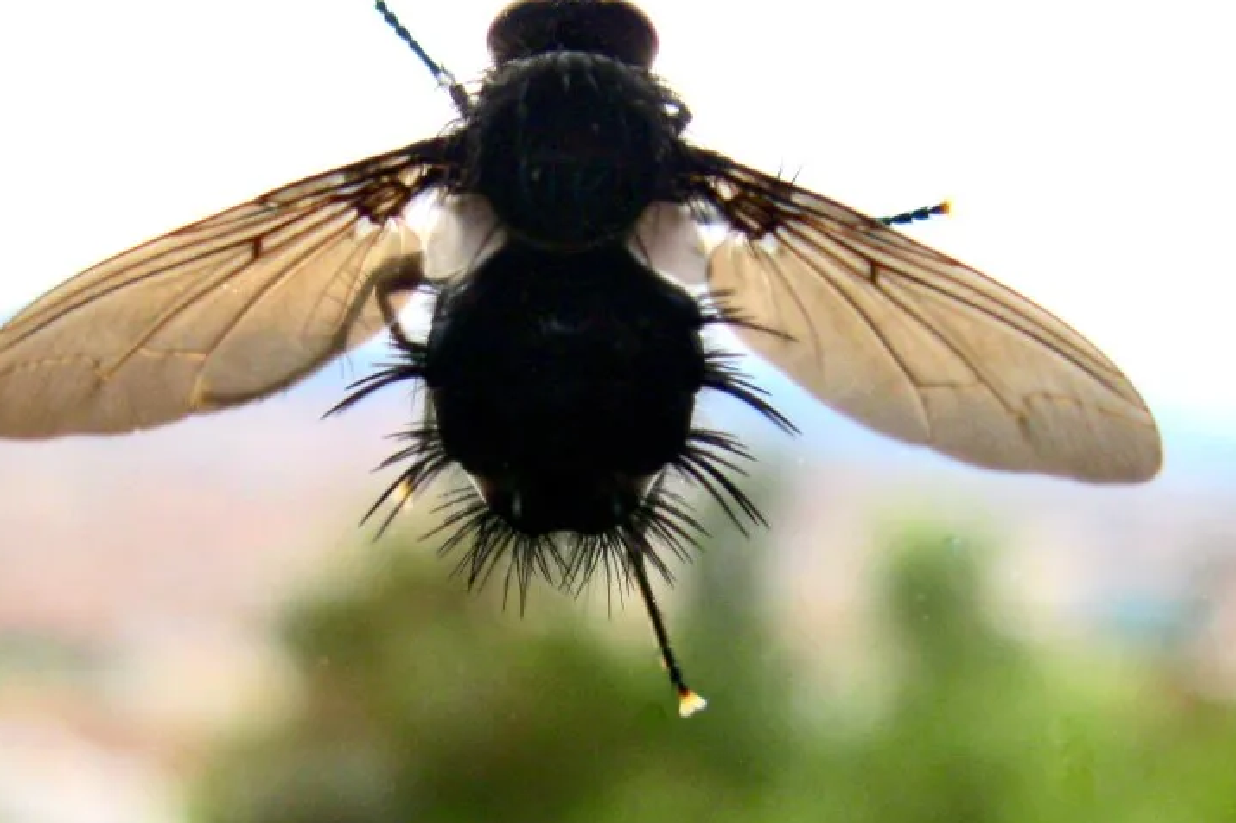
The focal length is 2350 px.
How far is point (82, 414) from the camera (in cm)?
5.2
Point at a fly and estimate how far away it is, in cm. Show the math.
Position in the image: (569, 320)
Edge pixels: (11, 320), (1136, 391)
Span in pixels = sqrt((1136 - 11)**2 + (391 - 320)**2) = 1127 px
True span ~ 2.6 cm
Distance from the camera = focal length * true span / span in pixels = 2350 * 2.6 / 1127 = 5.4 cm
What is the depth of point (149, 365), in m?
0.05
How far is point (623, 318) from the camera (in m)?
0.05
